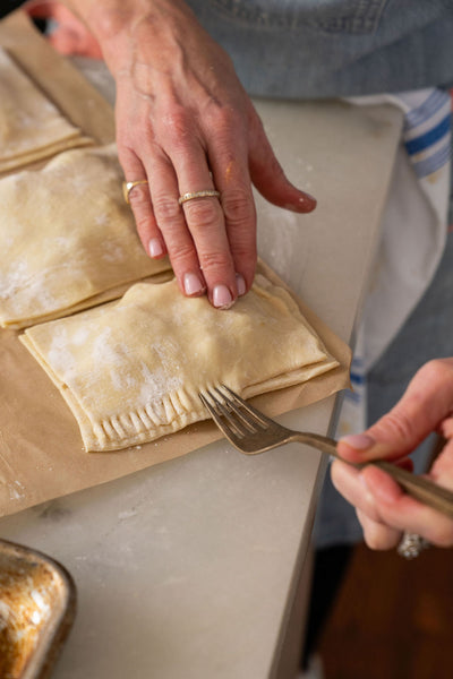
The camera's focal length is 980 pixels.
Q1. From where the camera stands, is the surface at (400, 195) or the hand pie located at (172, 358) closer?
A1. the hand pie located at (172, 358)

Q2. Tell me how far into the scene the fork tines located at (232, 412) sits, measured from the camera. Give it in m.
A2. 0.437 metres

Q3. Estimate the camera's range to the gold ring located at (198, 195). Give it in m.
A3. 0.467 metres

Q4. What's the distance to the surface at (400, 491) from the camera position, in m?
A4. 0.368 metres

